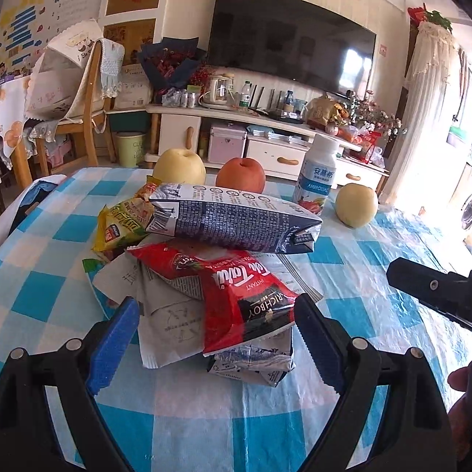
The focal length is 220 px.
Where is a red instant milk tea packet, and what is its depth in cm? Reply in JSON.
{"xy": [248, 305], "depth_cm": 12.1}
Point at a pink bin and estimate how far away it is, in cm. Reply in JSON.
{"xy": [226, 139], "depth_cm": 124.1}
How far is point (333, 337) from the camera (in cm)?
7.4
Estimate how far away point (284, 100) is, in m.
1.329
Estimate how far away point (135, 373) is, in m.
0.140
